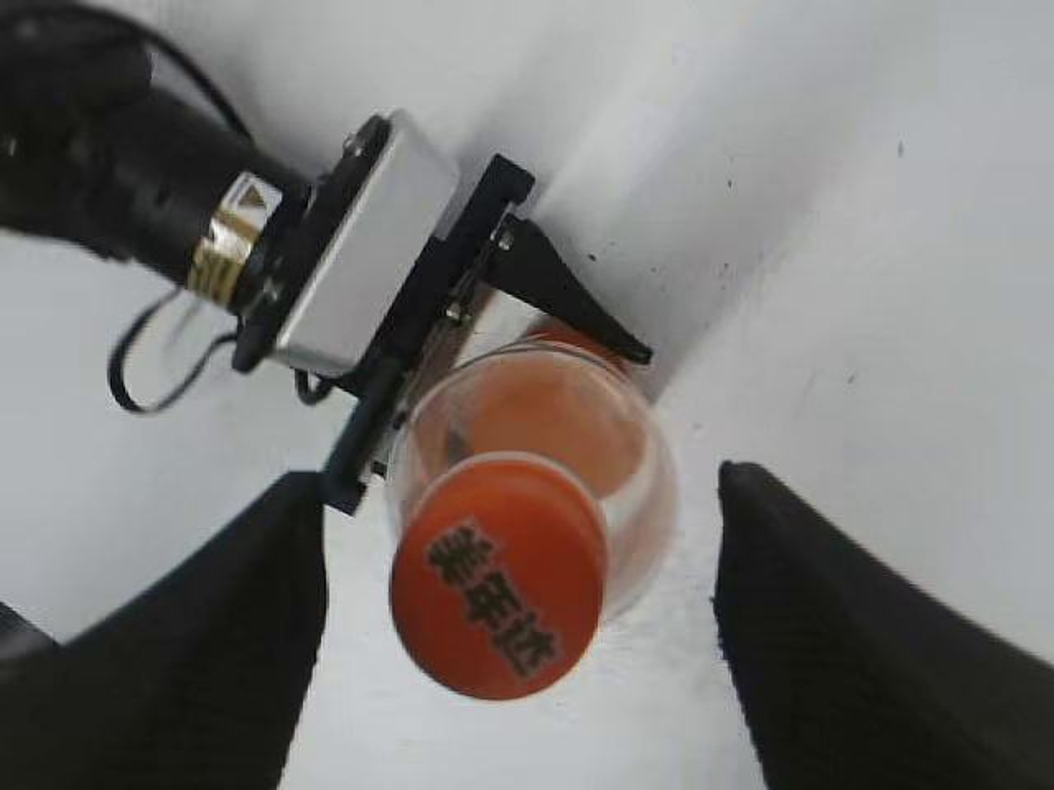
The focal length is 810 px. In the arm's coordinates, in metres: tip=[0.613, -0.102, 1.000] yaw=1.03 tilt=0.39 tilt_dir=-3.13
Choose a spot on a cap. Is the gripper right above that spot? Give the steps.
Cap: at (496, 576)
Going straight down, the gripper lands at: (523, 533)
Gap right in the image: about -0.001 m
Gap up in the image: about -0.001 m
Image right, in the arm's axes = (cos(yaw), sin(yaw)) = (cos(1.03), sin(1.03)) = (0.515, 0.857)
Image up, in the arm's axes = (-sin(yaw), cos(yaw)) = (-0.857, 0.515)
Move = gap right * image right + gap up * image up = -0.001 * (0.515, 0.857) + (-0.001) * (-0.857, 0.515) = (0.000, -0.001) m
New position = tip + move = (0.613, -0.102) + (0.000, -0.001) = (0.613, -0.103) m
Length of the move = sqrt(0.000^2 + (-0.001)^2) = 0.001 m
Lined up (within 0.02 m)? 0.001 < 0.02, so yes
